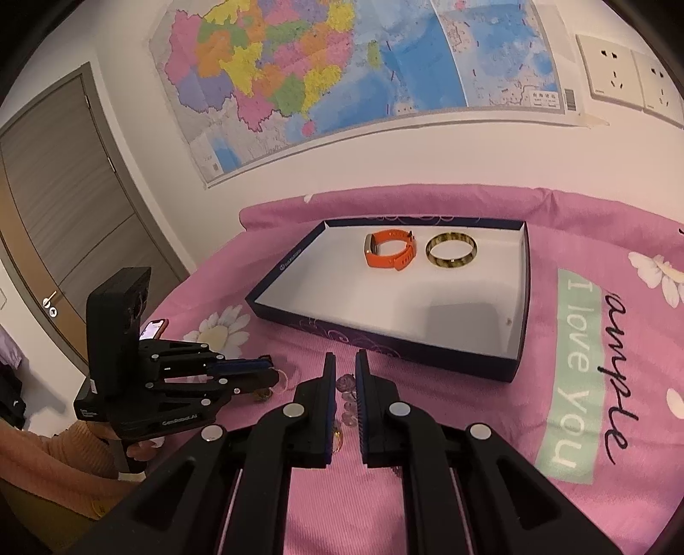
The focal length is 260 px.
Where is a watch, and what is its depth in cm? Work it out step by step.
Location: (397, 261)
Edge pixels: (364, 249), (415, 249)
Span in the image = 415 - 364 = 51 px
Real span ≈ 6.0 cm
Depth = focal length × real span / span in the image = 260 × 6.0 / 51 = 30.6 cm
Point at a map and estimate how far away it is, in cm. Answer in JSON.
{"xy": [260, 77], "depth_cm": 35.1}
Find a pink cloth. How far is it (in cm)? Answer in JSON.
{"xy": [347, 507], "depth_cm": 13.2}
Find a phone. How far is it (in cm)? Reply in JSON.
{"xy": [155, 328], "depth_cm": 39.8}
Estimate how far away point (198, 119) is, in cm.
51.3
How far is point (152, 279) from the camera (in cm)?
118.9
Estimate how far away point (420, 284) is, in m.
0.266
